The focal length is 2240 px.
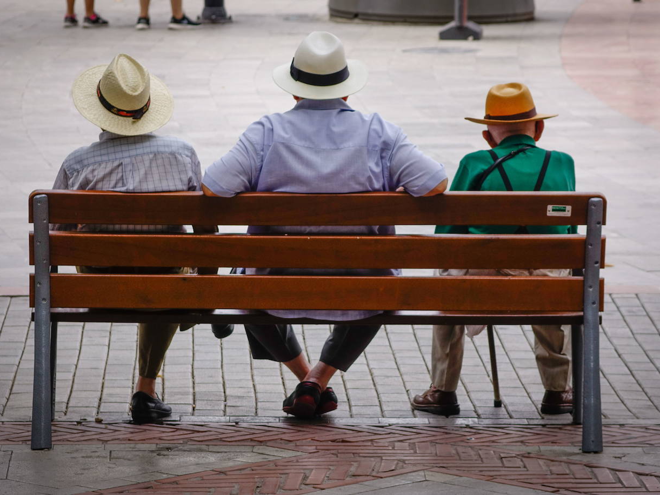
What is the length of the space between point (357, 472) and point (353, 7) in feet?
110

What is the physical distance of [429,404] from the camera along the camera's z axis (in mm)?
9517

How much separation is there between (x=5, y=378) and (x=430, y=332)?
2605mm

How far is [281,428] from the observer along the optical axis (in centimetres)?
894

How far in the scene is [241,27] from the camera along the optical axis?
1559 inches

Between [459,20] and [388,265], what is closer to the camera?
[388,265]

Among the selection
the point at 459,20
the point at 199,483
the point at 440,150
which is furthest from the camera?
the point at 459,20

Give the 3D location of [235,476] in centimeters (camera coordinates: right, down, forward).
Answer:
(-32, 79, 773)

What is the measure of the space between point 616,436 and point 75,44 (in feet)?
86.8

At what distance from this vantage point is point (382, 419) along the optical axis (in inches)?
363

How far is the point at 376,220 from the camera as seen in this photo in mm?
8196

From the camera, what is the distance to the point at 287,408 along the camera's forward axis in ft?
30.3

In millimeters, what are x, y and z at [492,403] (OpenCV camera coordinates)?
(705, 681, 9744)

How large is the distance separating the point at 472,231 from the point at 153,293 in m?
1.69

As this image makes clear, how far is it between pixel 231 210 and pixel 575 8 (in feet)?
127

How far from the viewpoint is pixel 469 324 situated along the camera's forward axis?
8.53 meters

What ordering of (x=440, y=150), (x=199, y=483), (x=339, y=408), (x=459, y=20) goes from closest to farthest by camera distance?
(x=199, y=483), (x=339, y=408), (x=440, y=150), (x=459, y=20)

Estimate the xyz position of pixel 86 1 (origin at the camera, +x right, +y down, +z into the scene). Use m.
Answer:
(-4.17, -4.20, 38.27)

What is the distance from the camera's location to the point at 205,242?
813cm

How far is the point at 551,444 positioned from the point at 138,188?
6.14ft

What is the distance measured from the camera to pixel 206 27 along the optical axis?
129ft

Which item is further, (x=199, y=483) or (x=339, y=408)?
(x=339, y=408)

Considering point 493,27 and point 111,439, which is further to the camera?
point 493,27
